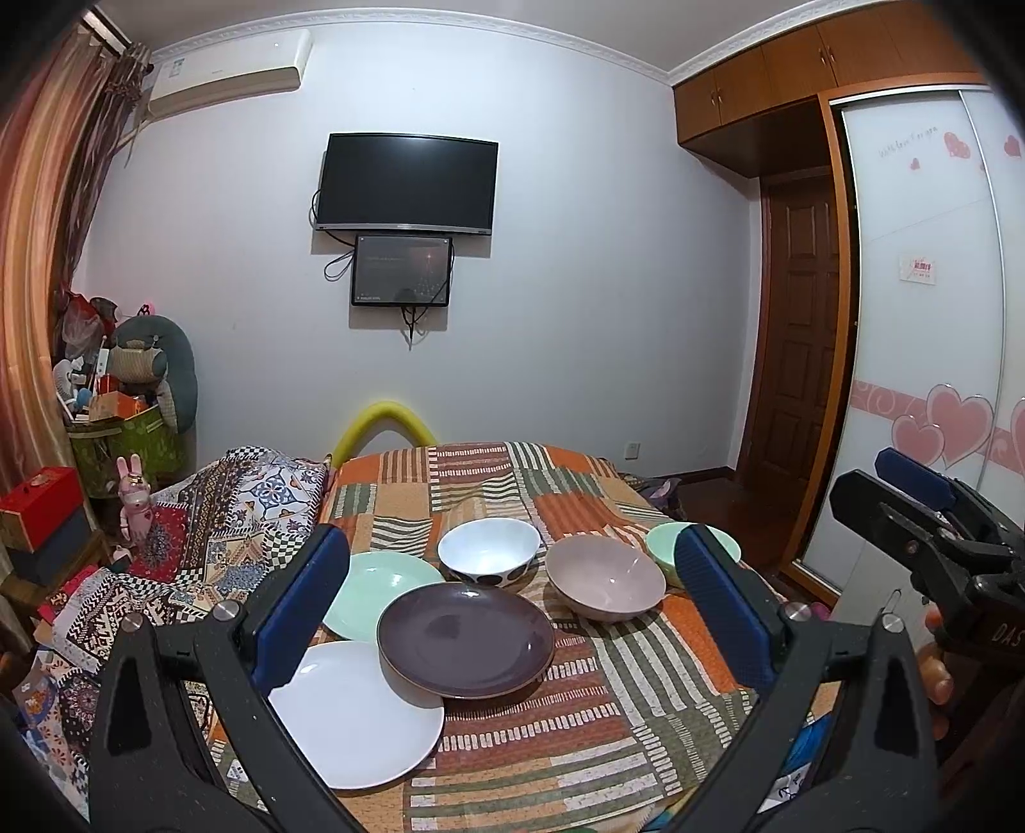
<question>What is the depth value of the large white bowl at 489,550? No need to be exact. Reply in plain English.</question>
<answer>579 millimetres.</answer>
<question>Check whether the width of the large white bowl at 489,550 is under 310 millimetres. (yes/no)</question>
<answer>yes</answer>
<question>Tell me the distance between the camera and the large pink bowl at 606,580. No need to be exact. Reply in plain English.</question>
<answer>The camera is 499 millimetres from the large pink bowl at 606,580.</answer>
